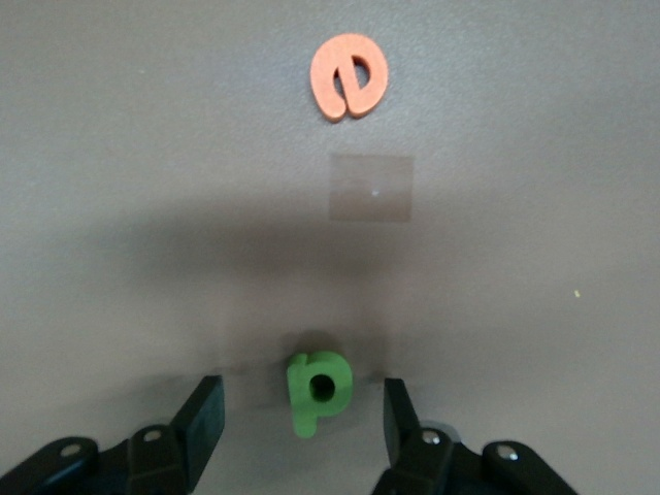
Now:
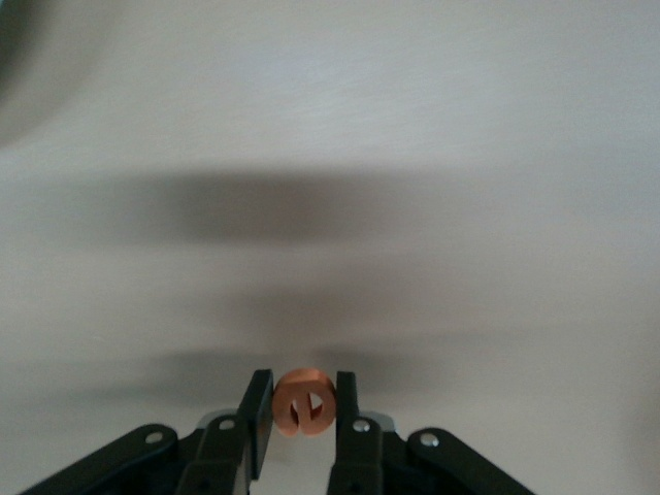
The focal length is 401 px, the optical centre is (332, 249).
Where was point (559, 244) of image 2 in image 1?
out of view
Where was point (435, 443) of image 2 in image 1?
on the gripper
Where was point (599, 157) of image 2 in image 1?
out of view
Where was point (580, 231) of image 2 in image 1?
out of view
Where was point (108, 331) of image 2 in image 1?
[162, 62]
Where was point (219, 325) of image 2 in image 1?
[304, 24]
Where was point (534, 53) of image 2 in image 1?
out of view
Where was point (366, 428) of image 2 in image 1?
on the gripper
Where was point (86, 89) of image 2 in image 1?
out of view
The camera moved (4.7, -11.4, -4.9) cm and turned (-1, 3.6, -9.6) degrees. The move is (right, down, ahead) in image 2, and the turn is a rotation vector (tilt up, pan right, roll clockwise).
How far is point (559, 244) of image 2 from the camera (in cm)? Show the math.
Match in image 1: out of view, so can't triangulate
Estimated depth ≈ 17.7 cm
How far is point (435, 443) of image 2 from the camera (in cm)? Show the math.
Match in image 1: it moves with the camera, so can't triangulate
Estimated depth ≈ 10.6 cm
